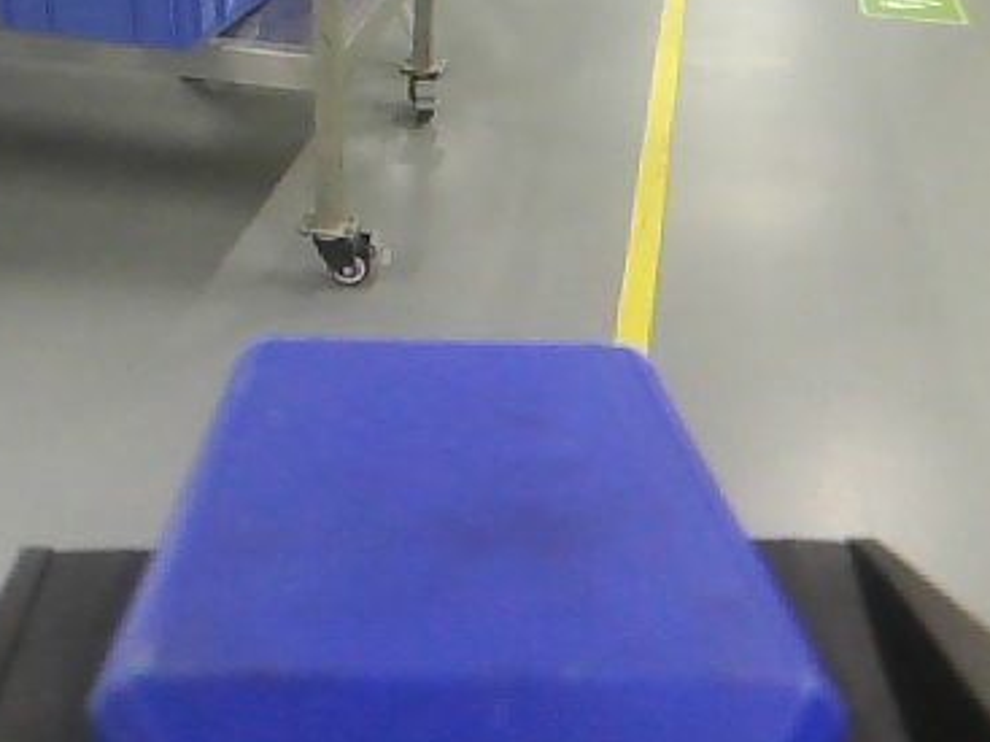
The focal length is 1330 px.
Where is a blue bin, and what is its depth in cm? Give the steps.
Pixel: (465, 686)
Edges: (111, 652), (810, 652)
Size in the image = 810 − 111 = 699 px
Physical size ≈ 3.9 cm
Distance from the camera = focal length × physical size ÷ size in the image = 1330 × 3.9 ÷ 699 = 7.4 cm
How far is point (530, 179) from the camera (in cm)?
244.3
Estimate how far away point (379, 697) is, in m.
0.07
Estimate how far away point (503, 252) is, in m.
2.20
